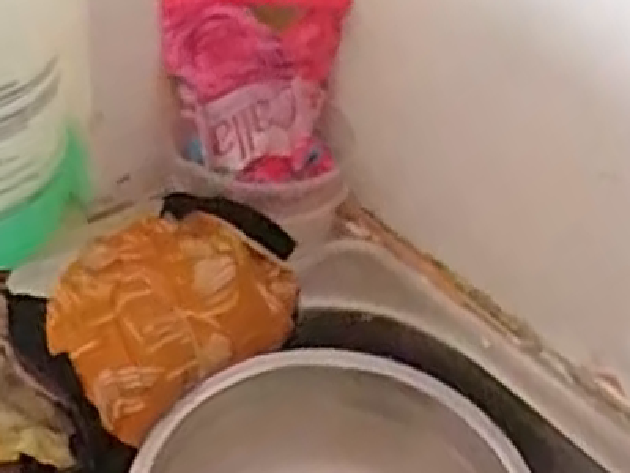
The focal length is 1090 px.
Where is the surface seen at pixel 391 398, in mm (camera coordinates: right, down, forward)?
(43, 92, 624)

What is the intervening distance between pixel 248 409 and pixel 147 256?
0.104 meters

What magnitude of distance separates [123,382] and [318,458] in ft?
0.430

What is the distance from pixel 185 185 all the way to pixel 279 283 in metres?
0.086

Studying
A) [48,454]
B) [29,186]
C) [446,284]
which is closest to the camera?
[48,454]

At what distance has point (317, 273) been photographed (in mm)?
657

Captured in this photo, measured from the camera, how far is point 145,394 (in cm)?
57.0

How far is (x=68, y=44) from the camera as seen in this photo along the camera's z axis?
0.566 meters

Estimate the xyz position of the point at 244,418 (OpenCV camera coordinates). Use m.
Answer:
(-0.039, 0.102, 0.610)

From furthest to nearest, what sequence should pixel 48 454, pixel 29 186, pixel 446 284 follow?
1. pixel 446 284
2. pixel 29 186
3. pixel 48 454

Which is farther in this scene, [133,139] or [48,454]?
[133,139]

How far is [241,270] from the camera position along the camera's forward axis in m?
0.613

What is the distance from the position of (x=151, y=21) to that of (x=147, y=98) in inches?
1.95

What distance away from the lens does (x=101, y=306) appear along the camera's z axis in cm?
58.5

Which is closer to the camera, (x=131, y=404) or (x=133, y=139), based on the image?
(x=131, y=404)

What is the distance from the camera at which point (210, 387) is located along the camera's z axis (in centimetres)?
59.5

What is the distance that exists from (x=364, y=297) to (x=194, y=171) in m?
0.128

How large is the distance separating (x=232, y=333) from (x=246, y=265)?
1.64 inches

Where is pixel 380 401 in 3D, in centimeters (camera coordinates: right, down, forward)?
(3.7, 9.4, 62.4)

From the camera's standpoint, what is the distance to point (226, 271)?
2.007ft

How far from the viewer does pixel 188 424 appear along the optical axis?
59.2 centimetres

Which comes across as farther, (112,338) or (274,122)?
(274,122)

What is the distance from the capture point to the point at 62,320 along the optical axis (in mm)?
572
